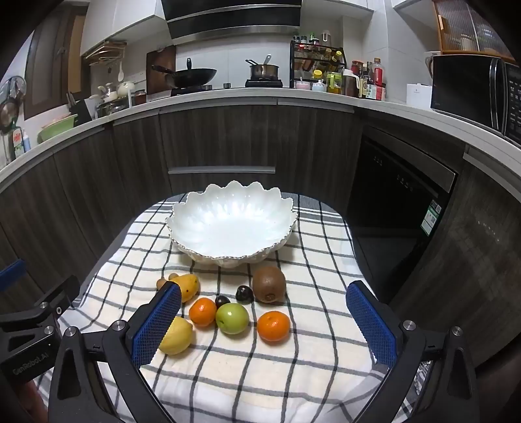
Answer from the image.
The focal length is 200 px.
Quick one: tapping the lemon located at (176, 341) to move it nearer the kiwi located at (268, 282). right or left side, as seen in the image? Left.
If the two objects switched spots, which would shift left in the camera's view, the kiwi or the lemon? The kiwi.
